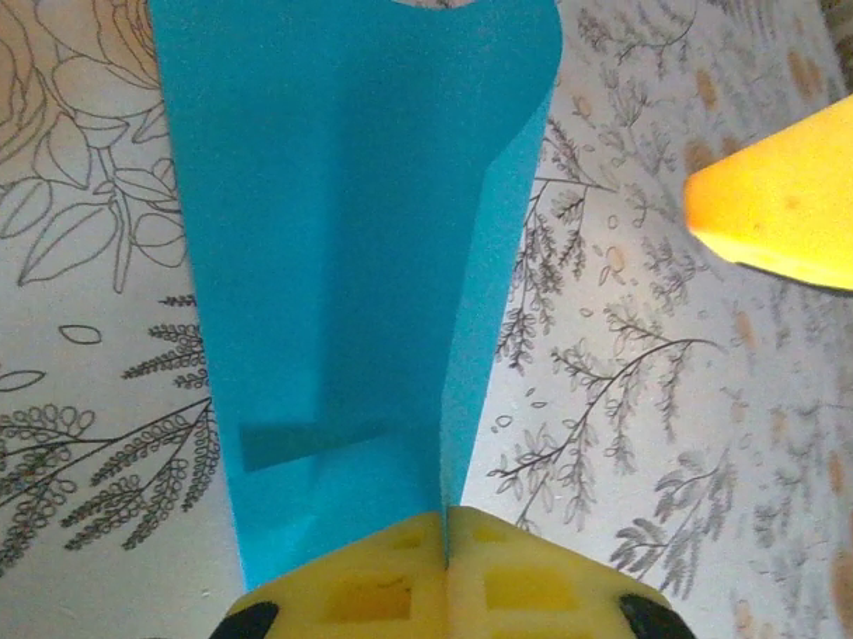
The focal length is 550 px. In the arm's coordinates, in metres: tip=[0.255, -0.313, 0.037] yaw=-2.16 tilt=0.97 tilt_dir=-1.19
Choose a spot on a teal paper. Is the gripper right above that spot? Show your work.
Teal paper: at (357, 136)
Going straight down, the gripper lands at: (382, 532)
Offset right in the image ~ -0.012 m
Offset up in the image ~ 0.085 m
Image right, in the arm's axes = (cos(yaw), sin(yaw)) = (cos(-2.16), sin(-2.16)) = (-0.556, -0.831)
Image up, in the arm's axes = (-sin(yaw), cos(yaw)) = (0.831, -0.556)
Move = offset right * image right + offset up * image up = -0.012 * (-0.556, -0.831) + 0.085 * (0.831, -0.556) = (0.077, -0.037) m
Target = tip + move = (0.255, -0.313) + (0.077, -0.037) = (0.332, -0.350) m
Distance to move = sqrt(0.077**2 + (-0.037)**2) = 0.085 m
Lined up (within 0.02 m)? 0.085 >= 0.02, so no
